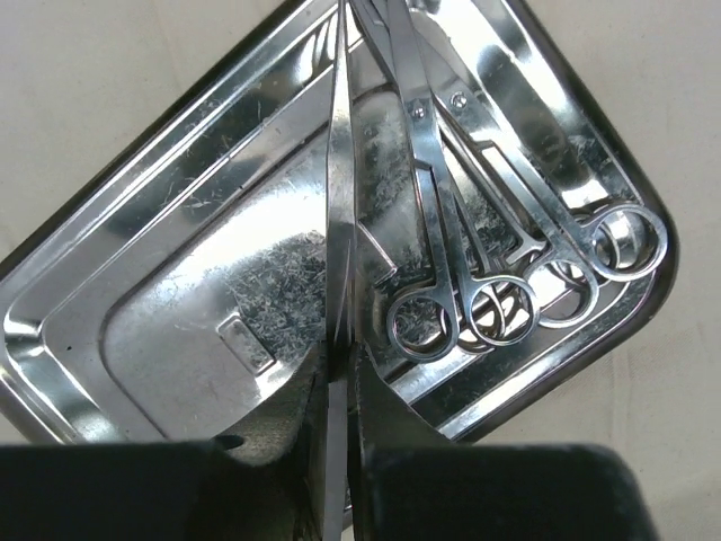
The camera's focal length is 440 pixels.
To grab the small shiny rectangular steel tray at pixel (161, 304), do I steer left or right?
Left.
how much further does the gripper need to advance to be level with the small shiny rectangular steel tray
1.0 inches.
